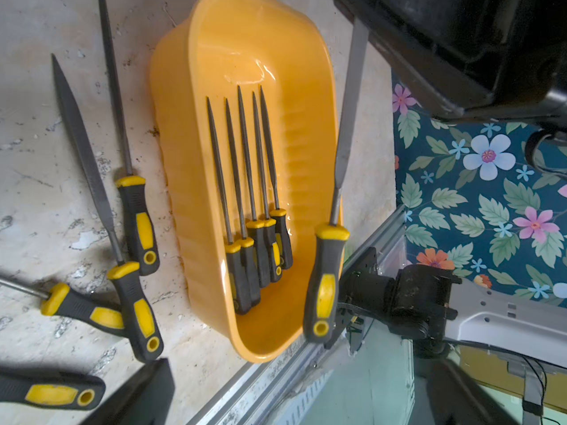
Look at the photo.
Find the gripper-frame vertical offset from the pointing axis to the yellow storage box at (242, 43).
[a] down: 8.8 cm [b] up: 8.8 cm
[b]
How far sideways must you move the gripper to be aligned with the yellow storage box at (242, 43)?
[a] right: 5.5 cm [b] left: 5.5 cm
[b]
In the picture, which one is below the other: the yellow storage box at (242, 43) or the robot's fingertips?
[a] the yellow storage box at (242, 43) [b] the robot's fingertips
[b]
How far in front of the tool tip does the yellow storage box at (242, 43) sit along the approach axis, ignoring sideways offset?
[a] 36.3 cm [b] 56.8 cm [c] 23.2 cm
[c]
